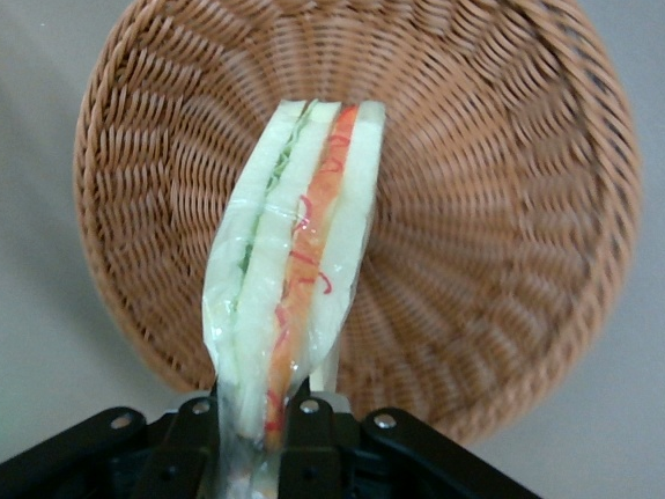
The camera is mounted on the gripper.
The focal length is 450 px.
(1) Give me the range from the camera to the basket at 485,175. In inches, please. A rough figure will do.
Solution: That's 10 inches.
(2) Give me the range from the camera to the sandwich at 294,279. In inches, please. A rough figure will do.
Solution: That's 6 inches.
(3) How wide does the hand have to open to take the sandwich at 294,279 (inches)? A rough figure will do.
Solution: Just about 2 inches.
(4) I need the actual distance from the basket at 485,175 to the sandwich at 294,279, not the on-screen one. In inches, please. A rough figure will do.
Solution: The distance is about 6 inches.
